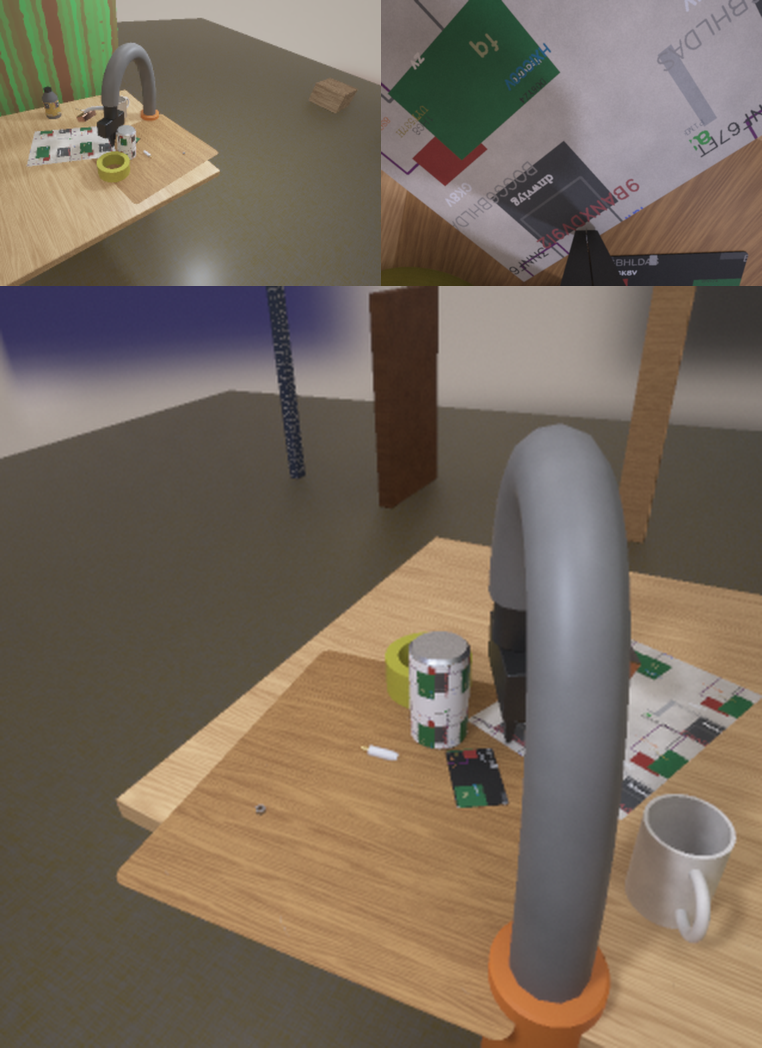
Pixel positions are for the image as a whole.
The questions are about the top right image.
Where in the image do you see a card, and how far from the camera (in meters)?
(682, 268), 0.139 meters

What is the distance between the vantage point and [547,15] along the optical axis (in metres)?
0.090

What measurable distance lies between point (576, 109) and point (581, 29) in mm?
33

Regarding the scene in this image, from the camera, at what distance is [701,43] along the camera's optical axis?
0.093 metres

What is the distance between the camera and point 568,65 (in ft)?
0.318

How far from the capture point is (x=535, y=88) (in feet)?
0.330

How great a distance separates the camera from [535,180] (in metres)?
0.118

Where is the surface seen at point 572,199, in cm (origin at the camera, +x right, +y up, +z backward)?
(0.0, -3.1, -12.2)

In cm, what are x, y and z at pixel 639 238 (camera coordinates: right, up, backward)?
(4.0, -5.6, -13.1)

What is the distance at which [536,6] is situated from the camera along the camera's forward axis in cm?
8.9

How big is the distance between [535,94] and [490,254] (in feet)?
0.338

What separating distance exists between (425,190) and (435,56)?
71 mm

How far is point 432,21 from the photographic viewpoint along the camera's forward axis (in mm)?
91

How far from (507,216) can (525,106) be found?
0.065m

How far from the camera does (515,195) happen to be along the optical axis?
0.399ft
